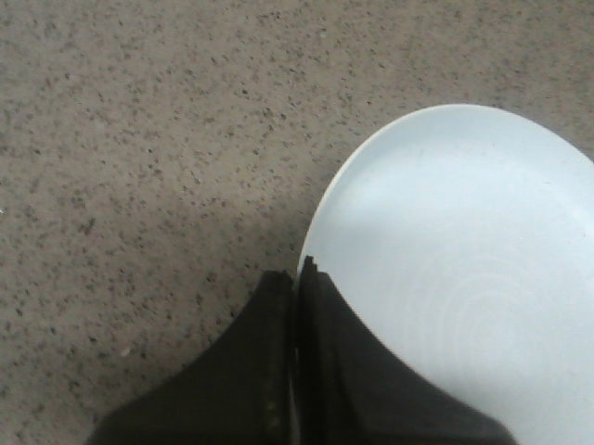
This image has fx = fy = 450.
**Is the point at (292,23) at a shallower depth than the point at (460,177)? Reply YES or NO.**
NO.

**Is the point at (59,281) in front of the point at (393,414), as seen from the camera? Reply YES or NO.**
NO.

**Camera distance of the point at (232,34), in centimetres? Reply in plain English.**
25.0 centimeters.

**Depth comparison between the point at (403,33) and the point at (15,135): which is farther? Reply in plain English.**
I think the point at (403,33).

